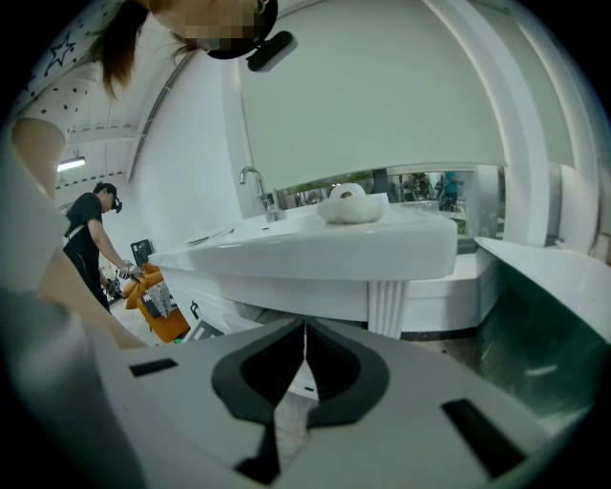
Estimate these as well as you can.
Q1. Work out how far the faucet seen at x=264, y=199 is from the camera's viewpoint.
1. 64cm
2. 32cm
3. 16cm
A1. 1.

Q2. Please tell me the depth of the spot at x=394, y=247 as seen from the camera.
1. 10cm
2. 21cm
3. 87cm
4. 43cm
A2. 1.

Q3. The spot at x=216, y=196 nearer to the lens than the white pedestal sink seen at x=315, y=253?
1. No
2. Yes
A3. 1.

